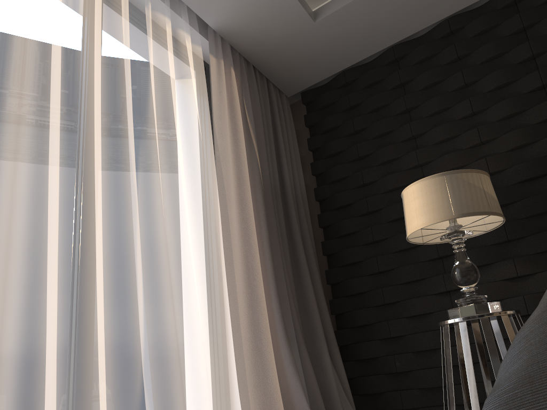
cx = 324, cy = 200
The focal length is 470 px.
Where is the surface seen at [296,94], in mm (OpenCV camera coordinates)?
(-232, -853, 3775)

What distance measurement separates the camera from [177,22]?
258 centimetres

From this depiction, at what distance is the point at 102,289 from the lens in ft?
5.36

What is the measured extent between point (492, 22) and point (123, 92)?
2159 mm

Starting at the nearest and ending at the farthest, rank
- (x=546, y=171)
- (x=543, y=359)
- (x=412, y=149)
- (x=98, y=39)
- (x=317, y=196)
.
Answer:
(x=543, y=359) → (x=98, y=39) → (x=546, y=171) → (x=412, y=149) → (x=317, y=196)

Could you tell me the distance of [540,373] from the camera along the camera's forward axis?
0.46 meters

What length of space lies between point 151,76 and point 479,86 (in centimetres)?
187

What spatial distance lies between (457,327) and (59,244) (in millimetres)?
1727

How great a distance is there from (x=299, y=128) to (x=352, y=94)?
55 cm

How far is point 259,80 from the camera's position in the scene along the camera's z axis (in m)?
3.31

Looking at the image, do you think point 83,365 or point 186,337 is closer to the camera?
point 83,365

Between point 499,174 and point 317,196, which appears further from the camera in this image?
point 317,196

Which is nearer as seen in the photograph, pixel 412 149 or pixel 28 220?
pixel 28 220

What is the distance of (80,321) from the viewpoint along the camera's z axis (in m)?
1.56

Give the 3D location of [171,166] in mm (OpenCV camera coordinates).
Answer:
(-726, -159, 2223)

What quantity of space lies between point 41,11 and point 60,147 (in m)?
0.51

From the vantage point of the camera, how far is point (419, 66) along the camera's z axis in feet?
10.2

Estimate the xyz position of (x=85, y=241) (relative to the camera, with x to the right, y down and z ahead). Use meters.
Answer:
(-0.83, 0.14, 1.64)

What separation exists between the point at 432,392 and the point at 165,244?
5.53 feet

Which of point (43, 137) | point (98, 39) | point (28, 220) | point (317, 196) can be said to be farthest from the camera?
point (317, 196)

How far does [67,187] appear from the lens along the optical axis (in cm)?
170

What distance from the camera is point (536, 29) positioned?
8.97 ft

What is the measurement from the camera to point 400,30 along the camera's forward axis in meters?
3.11
